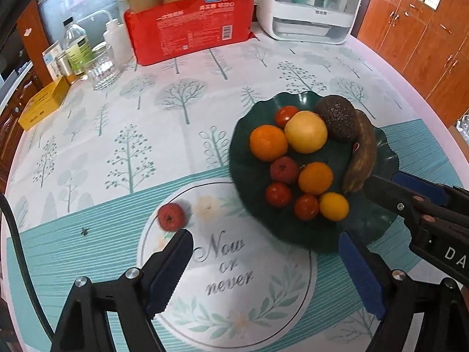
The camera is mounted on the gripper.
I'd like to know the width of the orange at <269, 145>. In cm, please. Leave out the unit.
4.5
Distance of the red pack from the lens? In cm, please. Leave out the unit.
30.7
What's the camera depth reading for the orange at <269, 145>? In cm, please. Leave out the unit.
23.3
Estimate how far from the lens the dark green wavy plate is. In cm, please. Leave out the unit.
20.6
